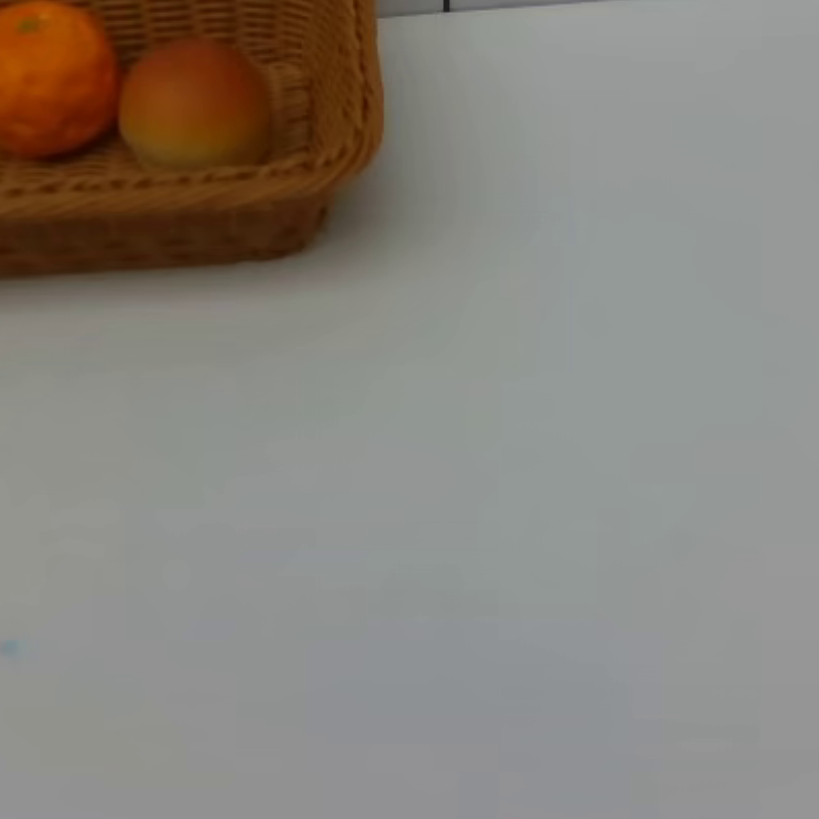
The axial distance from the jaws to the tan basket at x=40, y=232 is 39.6 centimeters.
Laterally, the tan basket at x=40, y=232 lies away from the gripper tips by 13.8 centimeters left.
